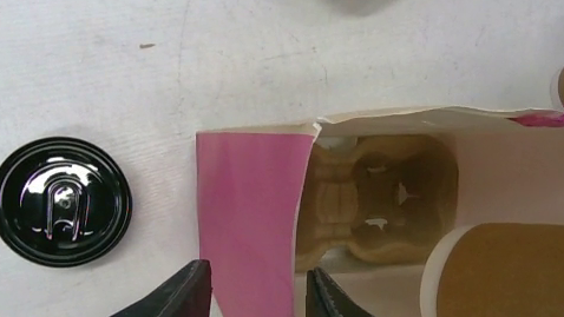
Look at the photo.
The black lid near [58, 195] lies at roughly 12.8 inches from the camera.
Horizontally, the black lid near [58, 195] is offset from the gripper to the left.
